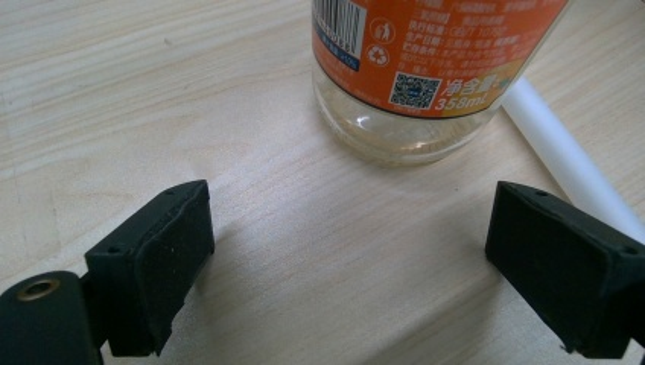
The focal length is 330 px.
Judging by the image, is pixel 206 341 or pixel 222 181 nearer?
pixel 206 341

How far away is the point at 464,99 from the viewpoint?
78mm

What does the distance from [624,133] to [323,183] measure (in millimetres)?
115

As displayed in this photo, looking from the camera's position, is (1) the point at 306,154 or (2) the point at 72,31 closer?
(1) the point at 306,154

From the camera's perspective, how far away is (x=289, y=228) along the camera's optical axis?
0.104 meters

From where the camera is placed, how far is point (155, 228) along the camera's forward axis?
0.066 meters

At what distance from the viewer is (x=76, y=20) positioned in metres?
0.150

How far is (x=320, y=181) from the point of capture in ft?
0.368

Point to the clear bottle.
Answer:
(414, 69)

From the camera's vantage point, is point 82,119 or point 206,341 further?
point 82,119

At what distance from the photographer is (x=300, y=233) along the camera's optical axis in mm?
104

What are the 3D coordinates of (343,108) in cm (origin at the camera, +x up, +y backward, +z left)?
(2.1, -9.6, -0.6)

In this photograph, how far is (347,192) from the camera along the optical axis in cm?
11.0

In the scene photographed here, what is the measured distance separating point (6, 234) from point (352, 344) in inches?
4.40

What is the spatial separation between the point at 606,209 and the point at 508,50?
0.068 metres

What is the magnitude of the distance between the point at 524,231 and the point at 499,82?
0.115 feet

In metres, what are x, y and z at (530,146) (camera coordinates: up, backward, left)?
(0.013, -0.119, -0.075)

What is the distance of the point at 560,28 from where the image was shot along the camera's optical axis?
0.149m
